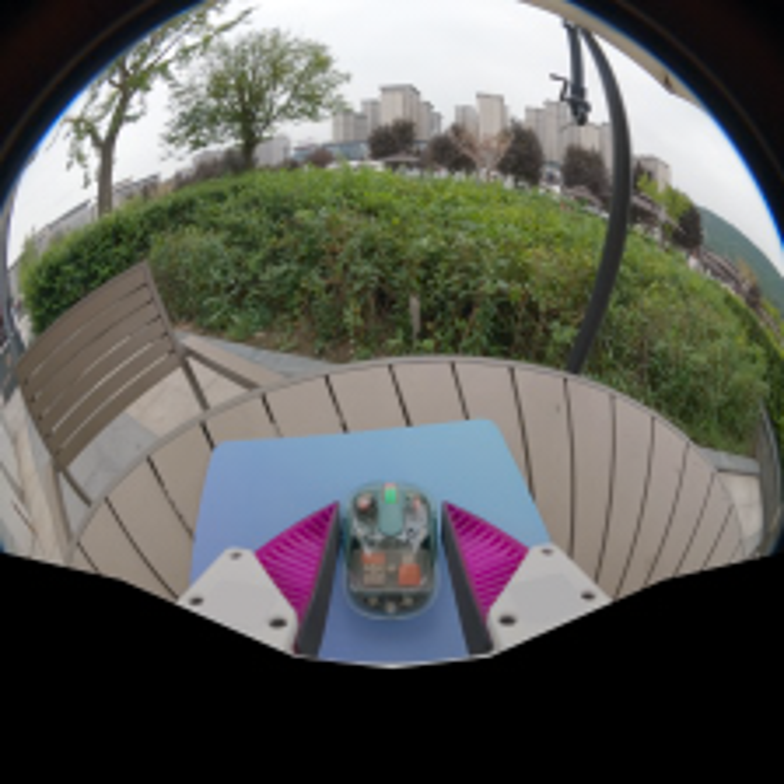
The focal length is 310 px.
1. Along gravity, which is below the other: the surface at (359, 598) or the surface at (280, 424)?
the surface at (280, 424)
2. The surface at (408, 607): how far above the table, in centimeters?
about 2.0 cm
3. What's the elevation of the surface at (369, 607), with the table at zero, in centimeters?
about 1.9 cm
